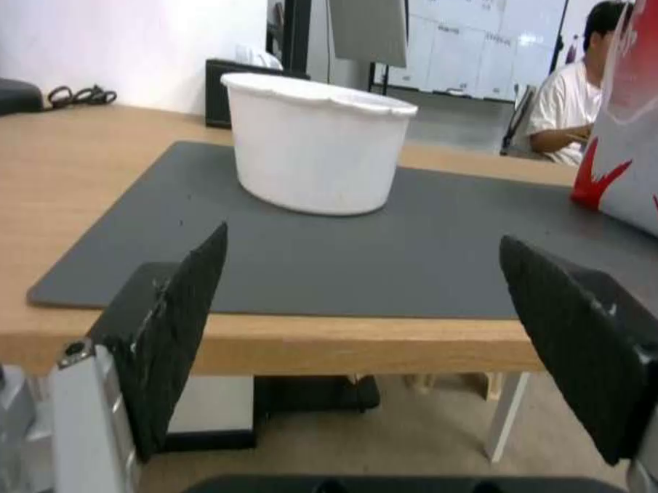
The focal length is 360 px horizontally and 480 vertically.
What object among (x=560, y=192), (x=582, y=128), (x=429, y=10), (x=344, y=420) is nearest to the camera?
(x=560, y=192)

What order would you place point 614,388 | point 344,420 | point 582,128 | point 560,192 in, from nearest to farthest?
point 614,388 → point 560,192 → point 344,420 → point 582,128

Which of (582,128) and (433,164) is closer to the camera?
(433,164)

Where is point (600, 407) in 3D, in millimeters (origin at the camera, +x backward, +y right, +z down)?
(-83, 65, 29)

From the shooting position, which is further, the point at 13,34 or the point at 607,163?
the point at 13,34

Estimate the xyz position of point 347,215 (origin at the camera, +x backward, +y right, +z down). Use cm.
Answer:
(-39.1, 2.0, -2.6)

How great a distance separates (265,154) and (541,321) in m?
0.30

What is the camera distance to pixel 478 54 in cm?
290.5

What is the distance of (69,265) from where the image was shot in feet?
0.81

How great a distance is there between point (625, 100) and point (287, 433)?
1.06 metres

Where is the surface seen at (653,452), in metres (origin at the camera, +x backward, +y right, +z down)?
(-0.072, 0.067, 0.032)

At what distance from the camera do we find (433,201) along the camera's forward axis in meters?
0.48

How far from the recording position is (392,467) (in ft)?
3.66

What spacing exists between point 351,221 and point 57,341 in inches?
10.38

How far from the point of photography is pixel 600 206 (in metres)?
0.56

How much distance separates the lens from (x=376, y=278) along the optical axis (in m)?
0.29

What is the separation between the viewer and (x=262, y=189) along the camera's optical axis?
0.38m

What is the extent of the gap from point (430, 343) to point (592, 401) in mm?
166

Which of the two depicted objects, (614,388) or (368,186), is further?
(368,186)

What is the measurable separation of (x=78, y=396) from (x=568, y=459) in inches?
61.80

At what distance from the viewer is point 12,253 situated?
0.26 metres

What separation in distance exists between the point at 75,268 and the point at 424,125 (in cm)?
316.8

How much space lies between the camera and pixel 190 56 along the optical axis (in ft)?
2.51
